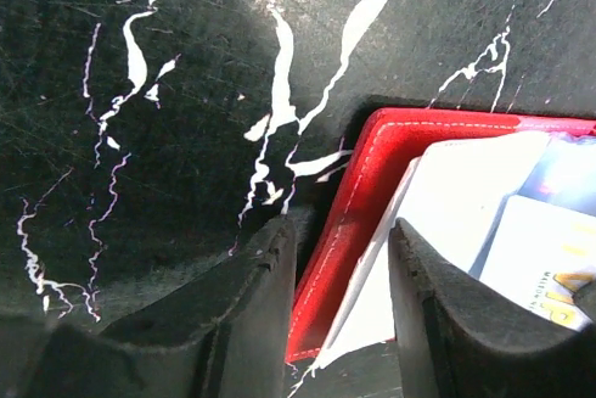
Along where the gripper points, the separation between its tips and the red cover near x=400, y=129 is 14 mm.
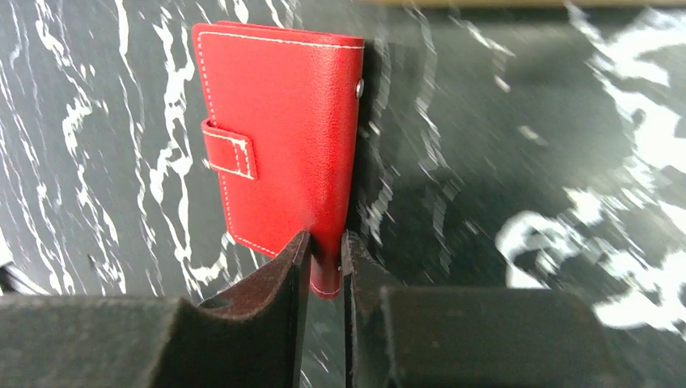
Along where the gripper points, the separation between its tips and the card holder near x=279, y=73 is 30 mm.
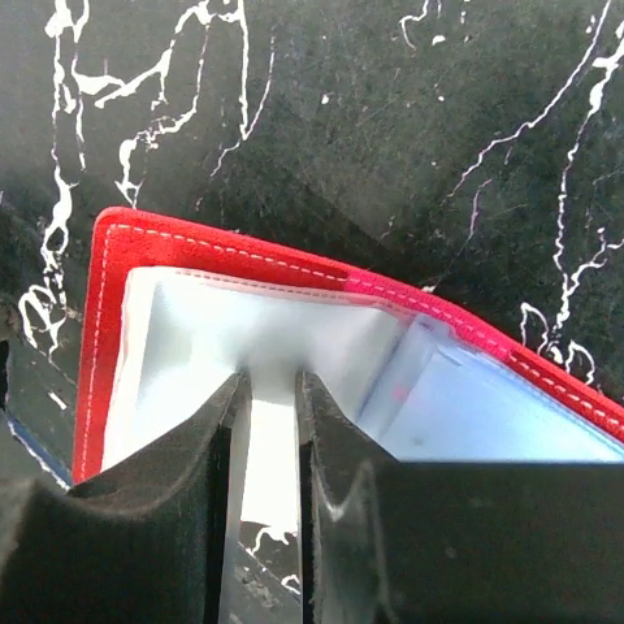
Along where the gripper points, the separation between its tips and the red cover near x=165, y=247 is 15 mm.
